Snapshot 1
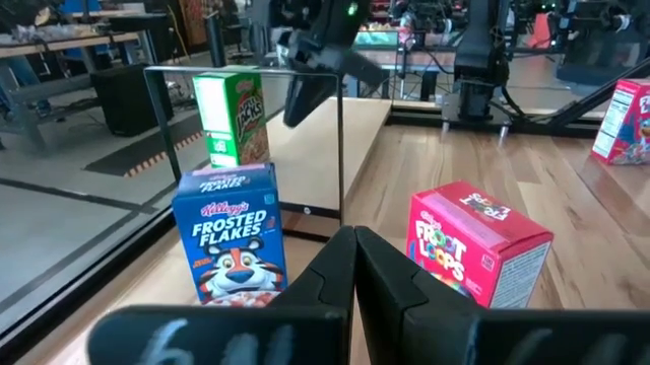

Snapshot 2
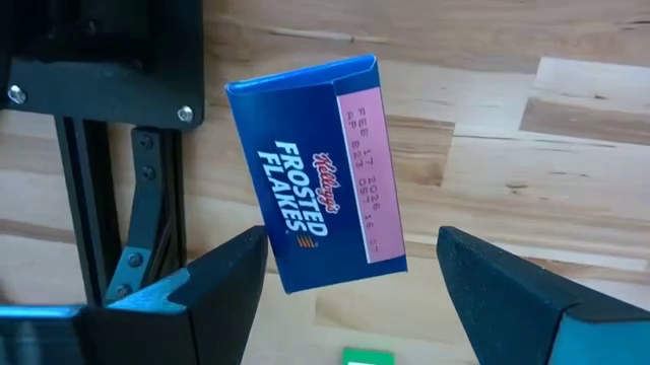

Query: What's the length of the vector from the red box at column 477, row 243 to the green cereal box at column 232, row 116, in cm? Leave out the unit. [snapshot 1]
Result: 29.2
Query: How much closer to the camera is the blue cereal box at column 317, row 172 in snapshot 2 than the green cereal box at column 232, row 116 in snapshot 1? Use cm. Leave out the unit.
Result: 28.1
